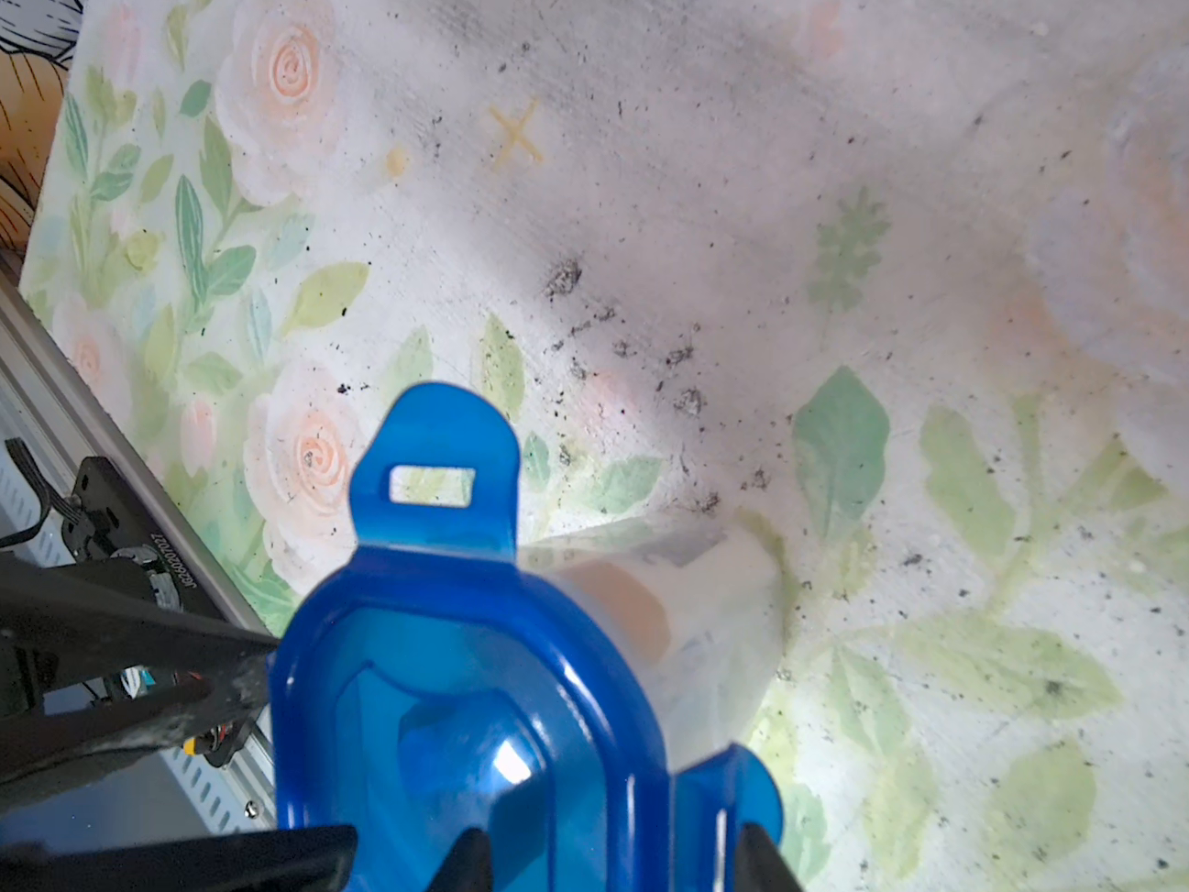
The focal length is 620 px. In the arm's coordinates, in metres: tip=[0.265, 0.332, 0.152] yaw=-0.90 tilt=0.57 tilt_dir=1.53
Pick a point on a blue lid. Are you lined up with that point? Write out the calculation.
Blue lid: pixel (456, 698)
Where the gripper would land: (629, 828)
Error right in the image ≈ -0.035 m
Error up in the image ≈ 0.014 m
Image right, in the arm's axes = (cos(yaw), sin(yaw)) = (cos(-0.90), sin(-0.90)) = (0.622, -0.783)
Image up, in the arm's axes = (-sin(yaw), cos(yaw)) = (0.783, 0.622)
Move = error right * image right + error up * image up = -0.035 * (0.622, -0.783) + 0.014 * (0.783, 0.622) = (-0.011, 0.036) m
New position = tip + move = (0.265, 0.332) + (-0.011, 0.036) = (0.254, 0.368) m
Distance to move = sqrt((-0.011)^2 + 0.036^2) = 0.038 m
Lined up (within 0.02 m)? 0.038 >= 0.02, so no
